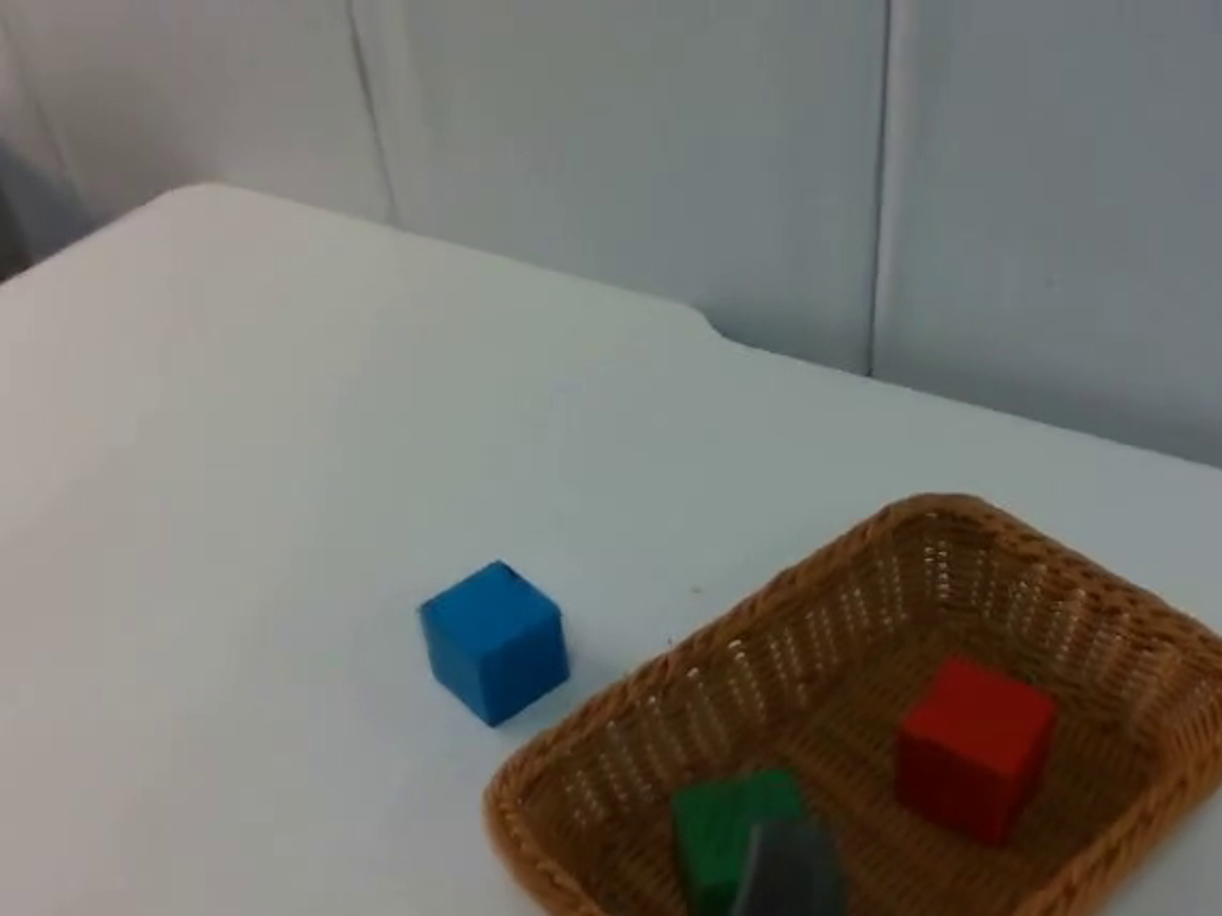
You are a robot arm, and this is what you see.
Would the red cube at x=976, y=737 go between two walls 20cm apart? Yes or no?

Yes.

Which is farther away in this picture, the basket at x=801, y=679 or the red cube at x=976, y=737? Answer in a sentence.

I think the basket.

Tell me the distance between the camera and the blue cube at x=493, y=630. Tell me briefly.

Looks like 60.8cm.

